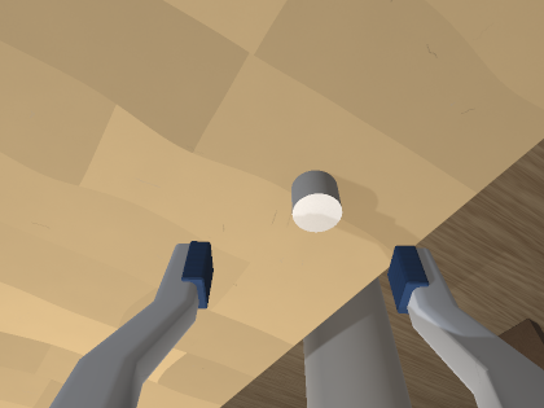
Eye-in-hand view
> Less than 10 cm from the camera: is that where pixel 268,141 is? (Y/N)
N
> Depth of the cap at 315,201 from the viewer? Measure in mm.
Roughly 174 mm
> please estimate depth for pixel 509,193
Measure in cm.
Roughly 100.4 cm
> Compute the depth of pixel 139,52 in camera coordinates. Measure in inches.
Roughly 6.1 in
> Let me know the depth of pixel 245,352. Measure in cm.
Roughly 27.5 cm
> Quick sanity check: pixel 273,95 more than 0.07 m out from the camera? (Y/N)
Y
